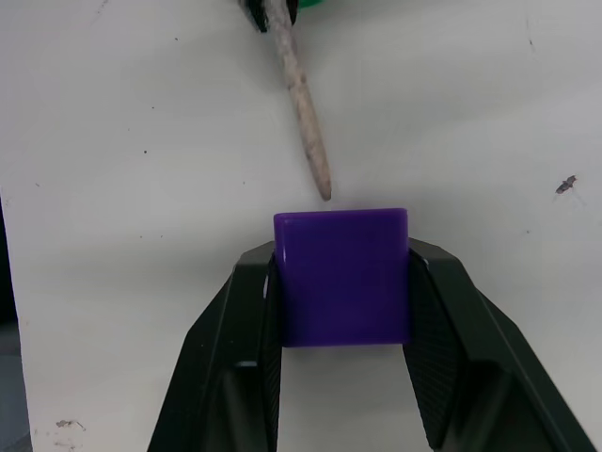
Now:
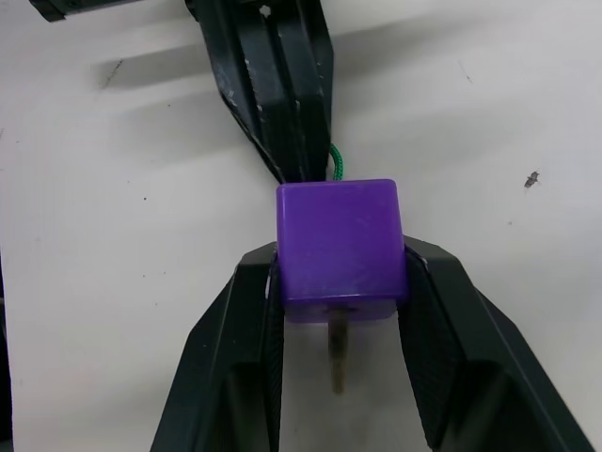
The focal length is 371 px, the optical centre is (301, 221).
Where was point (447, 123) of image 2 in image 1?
[490, 102]
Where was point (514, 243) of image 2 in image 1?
[525, 255]
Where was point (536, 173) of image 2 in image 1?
[573, 178]
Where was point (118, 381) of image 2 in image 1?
[116, 338]
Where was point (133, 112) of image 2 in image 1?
[136, 41]
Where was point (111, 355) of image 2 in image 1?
[109, 313]
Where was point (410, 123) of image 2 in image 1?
[448, 97]
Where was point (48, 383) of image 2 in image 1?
[52, 331]
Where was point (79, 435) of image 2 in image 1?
[81, 380]
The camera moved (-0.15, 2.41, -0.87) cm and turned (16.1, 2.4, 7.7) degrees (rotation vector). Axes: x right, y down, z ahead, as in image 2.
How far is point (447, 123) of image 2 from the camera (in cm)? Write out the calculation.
Same point in image 1: (490, 102)
Lens distortion: small
Without the rotation = (490, 102) rotated by (-16.1, -2.4, -7.7) degrees = (452, 190)
Parallax in y = 190 - 123 = 67 px
Pixels from centre = 190 - 221 = -31 px
Depth = (focal length × move down - pixels from centre × move ahead) / parallax = (371 × 2.41 - (-31) × (-0.87)) / 67 = (894.11 - 26.97) / 67 = 867.14 / 67 = 12.9 cm
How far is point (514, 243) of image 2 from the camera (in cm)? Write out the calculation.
Same point in image 1: (525, 255)
Lens distortion: small
Without the rotation = (525, 255) rotated by (-16.1, -2.4, -7.7) degrees = (526, 332)
Parallax in y = 332 - 243 = 89 px
Pixels from centre = 332 - 221 = 111 px
Depth = (focal length × move down - pixels from centre × move ahead) / parallax = (371 × 2.41 - 111 × (-0.87)) / 89 = (894.11 - (-96.57)) / 89 = 990.68 / 89 = 11.1 cm
